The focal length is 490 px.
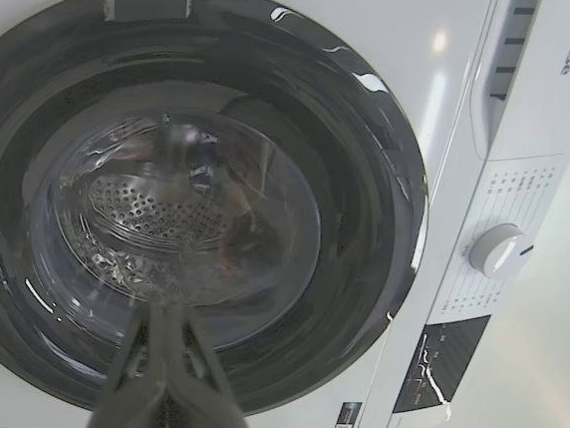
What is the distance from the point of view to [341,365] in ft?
1.909

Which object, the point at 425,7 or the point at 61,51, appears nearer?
the point at 61,51

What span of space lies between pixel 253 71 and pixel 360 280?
0.250 metres

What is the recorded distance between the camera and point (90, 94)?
413 millimetres

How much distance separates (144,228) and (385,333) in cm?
32.1

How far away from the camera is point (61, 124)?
427mm

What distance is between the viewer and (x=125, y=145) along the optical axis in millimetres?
478

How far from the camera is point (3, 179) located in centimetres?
43.5

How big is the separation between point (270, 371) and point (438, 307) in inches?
8.41

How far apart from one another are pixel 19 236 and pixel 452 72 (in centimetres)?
45.1

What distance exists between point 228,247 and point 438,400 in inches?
14.97

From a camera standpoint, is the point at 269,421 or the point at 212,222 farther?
the point at 269,421

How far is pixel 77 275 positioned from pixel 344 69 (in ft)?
1.201

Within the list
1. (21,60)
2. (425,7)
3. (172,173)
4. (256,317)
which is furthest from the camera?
(256,317)

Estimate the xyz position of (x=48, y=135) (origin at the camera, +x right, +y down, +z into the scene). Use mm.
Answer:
(-220, -76, 429)

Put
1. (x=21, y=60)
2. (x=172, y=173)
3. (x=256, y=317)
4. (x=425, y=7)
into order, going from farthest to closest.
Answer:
1. (x=256, y=317)
2. (x=172, y=173)
3. (x=425, y=7)
4. (x=21, y=60)

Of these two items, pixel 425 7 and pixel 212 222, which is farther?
pixel 212 222

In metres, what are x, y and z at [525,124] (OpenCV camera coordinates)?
(0.225, -0.085, 0.532)

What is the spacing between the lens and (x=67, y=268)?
20.99 inches

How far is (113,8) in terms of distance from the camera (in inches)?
14.50

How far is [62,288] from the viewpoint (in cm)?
53.6

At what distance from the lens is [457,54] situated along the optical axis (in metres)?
0.474

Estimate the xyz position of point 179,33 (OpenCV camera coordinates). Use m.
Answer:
(-0.083, -0.144, 0.389)
